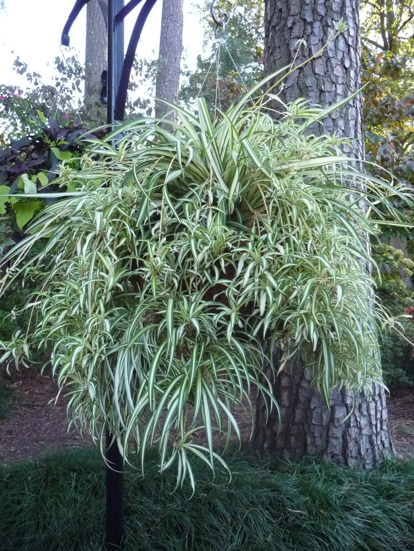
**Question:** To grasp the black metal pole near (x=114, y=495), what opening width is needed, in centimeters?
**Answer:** About 4.2 centimeters, judging by the image.

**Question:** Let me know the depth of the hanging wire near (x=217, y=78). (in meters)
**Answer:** Roughly 1.639 meters.

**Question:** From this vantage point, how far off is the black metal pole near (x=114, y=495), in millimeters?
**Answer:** Somewhere near 1779 millimeters.

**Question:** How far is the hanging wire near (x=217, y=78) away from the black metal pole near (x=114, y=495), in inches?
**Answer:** Looks like 44.9 inches.

